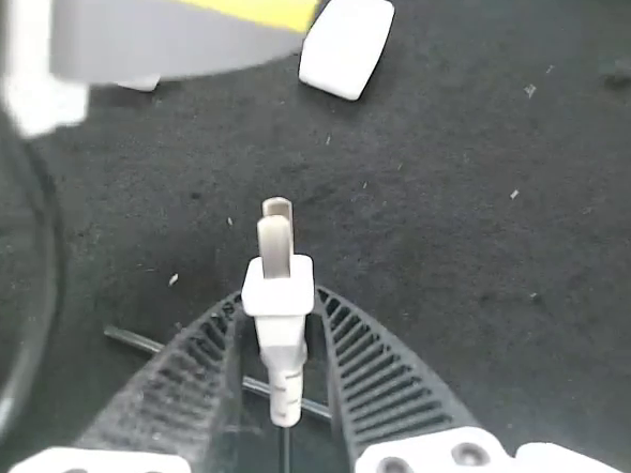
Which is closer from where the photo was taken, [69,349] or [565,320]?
[69,349]

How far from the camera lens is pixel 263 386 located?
0.159m

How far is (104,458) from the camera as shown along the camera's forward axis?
0.075 meters

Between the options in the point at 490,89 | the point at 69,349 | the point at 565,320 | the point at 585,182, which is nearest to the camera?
the point at 69,349

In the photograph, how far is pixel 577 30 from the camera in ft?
0.869

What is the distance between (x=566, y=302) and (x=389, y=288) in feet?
0.229

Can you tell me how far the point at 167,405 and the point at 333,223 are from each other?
117mm

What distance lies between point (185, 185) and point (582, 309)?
16.3 cm

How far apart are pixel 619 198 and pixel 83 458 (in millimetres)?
226

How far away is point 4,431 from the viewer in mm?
150

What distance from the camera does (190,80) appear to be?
8.66 inches

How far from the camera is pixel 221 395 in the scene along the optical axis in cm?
9.1

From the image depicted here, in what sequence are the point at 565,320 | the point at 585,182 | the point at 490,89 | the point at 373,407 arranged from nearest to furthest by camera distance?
1. the point at 373,407
2. the point at 565,320
3. the point at 585,182
4. the point at 490,89

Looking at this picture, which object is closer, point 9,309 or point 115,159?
point 9,309

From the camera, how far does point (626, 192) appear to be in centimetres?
21.7

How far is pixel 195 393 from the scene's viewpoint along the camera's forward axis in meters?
0.091

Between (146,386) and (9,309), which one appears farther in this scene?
(9,309)

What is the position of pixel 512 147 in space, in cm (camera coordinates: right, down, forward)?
(9.0, -4.1, 22.2)

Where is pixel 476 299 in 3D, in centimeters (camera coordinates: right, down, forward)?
(6.1, 2.4, 18.6)

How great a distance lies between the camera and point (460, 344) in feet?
0.581

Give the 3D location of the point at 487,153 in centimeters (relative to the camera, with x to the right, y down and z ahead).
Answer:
(7.7, -3.7, 21.9)

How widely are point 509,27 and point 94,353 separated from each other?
0.824ft

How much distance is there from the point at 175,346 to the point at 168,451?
26 millimetres
